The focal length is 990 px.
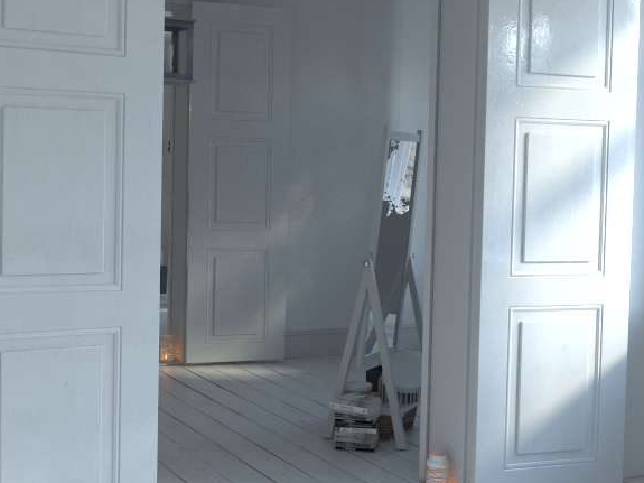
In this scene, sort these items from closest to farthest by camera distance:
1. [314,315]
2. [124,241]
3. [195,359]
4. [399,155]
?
[124,241]
[399,155]
[195,359]
[314,315]

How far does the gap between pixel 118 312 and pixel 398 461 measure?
6.01 feet

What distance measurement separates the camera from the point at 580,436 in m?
3.94

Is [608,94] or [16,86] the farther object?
[608,94]

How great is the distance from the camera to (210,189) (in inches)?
252

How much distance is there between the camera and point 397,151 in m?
4.74

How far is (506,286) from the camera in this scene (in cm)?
378

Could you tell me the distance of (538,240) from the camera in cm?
382

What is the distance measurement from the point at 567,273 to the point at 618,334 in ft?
1.13

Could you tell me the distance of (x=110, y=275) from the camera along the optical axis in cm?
305

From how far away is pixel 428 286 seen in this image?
405 centimetres

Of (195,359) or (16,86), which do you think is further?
(195,359)

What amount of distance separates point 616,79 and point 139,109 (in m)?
1.92

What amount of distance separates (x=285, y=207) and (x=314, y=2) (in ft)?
4.73

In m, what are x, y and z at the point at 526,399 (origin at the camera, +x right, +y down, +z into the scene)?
(0.79, 0.61, 3.85)

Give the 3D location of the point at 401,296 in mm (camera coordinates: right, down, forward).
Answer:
(404, 278, 5066)

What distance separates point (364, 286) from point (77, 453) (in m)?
1.91

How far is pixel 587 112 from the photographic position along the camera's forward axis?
3.85 meters

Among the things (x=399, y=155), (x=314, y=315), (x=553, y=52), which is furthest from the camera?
(x=314, y=315)

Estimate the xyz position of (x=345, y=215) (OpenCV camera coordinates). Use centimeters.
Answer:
(17, -18, 702)

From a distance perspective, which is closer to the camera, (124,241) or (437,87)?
(124,241)

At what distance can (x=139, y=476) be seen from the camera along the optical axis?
313 cm

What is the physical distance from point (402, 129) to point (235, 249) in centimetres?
160
